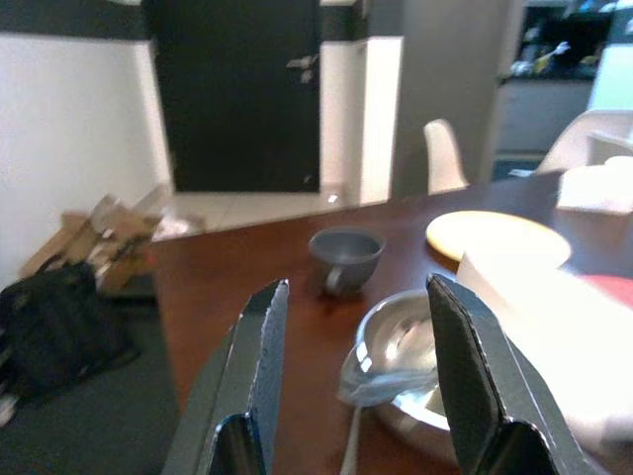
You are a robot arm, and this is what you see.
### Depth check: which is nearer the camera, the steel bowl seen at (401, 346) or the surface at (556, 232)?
Looks like the steel bowl seen at (401, 346).

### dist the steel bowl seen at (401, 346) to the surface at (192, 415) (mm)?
That's roughly 311 mm.

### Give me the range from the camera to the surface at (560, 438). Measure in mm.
61 mm.

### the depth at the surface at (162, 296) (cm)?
Its depth is about 51.3 cm.

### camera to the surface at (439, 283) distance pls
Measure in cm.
About 9.9 cm from the camera.

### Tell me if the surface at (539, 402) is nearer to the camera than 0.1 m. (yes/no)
Yes.

